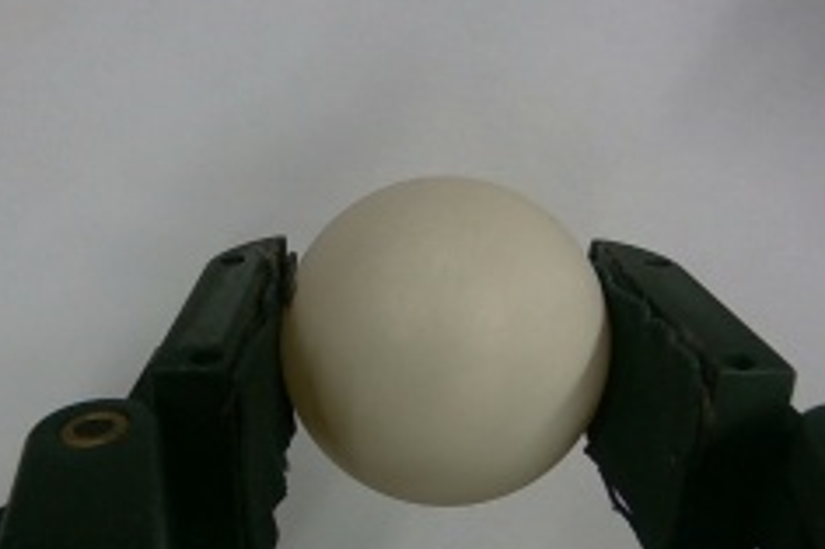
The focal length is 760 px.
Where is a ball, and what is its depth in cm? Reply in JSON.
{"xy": [445, 319], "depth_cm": 7.1}
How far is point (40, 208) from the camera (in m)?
0.223
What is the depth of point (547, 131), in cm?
23.7
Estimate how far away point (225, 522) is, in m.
0.071
